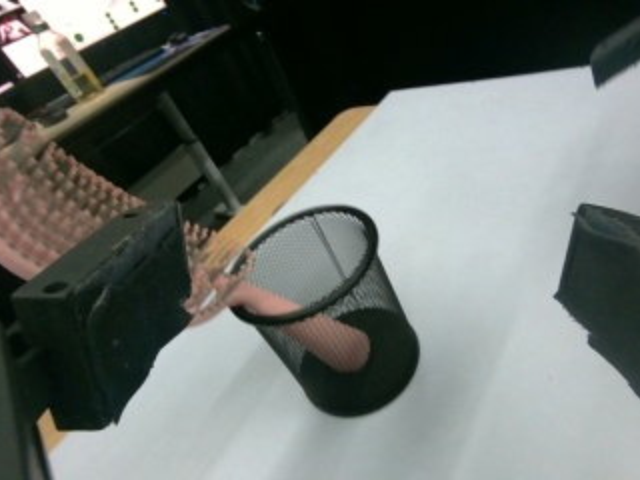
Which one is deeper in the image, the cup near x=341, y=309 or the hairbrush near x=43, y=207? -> the cup
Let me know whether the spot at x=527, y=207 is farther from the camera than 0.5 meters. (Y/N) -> N
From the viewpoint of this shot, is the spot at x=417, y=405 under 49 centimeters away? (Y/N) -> Y
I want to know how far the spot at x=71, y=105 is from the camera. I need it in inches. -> 53.1 inches
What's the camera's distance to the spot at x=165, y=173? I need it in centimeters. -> 171.8 centimeters
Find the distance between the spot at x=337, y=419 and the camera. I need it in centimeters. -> 26.3 centimeters
